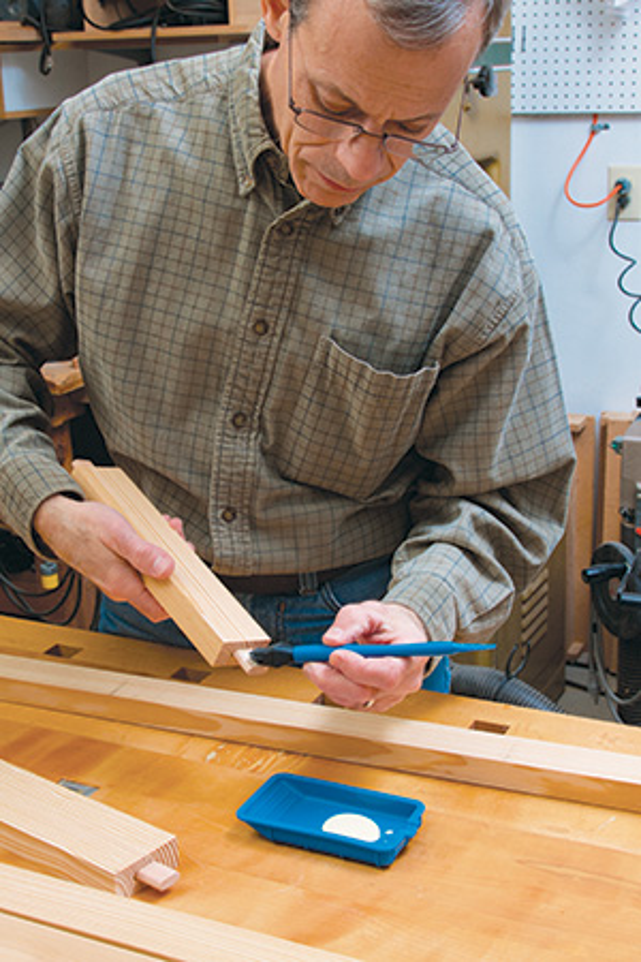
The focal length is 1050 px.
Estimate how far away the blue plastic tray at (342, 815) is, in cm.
94.4
